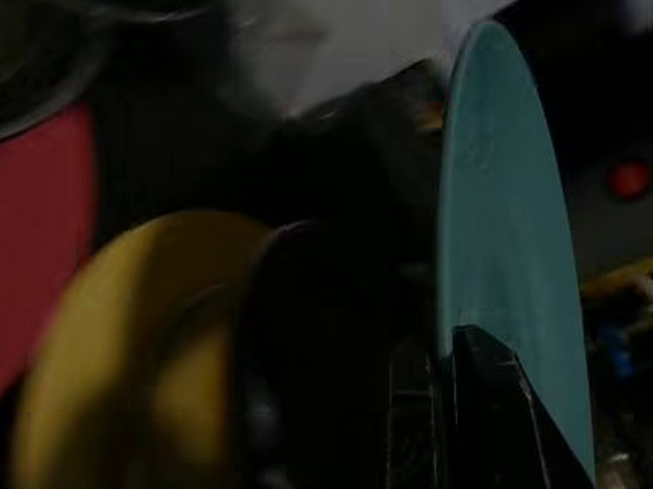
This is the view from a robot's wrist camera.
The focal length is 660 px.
Ranking the spot at pixel (532, 141) and the spot at pixel (367, 0) by depth, the farther comes out as the spot at pixel (367, 0).
In the depth comparison of the spot at pixel (545, 220) and the spot at pixel (492, 228), the closer one is the spot at pixel (492, 228).
From the viewpoint of this photo, the spot at pixel (576, 410) is 24.0 cm away.
From the camera's viewpoint, the closer of the spot at pixel (459, 12) and the spot at pixel (417, 459) is the spot at pixel (417, 459).
The vector from the spot at pixel (576, 410) to the spot at pixel (492, 228) has a length of 8.7 cm.
